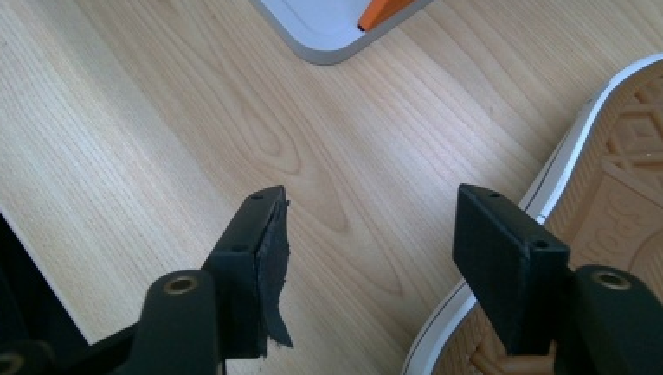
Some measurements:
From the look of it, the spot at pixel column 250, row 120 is 19.0 centimetres from the camera.
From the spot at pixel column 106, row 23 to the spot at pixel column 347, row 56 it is 12.7 centimetres.
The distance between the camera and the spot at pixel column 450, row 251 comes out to 18.1 centimetres.
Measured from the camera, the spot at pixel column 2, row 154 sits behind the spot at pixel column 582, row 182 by 4.8 centimetres.
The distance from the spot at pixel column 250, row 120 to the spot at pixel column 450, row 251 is 11.8 centimetres.
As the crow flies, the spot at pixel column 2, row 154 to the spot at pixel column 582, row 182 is 24.9 centimetres.
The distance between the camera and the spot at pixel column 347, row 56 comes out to 19.8 centimetres.
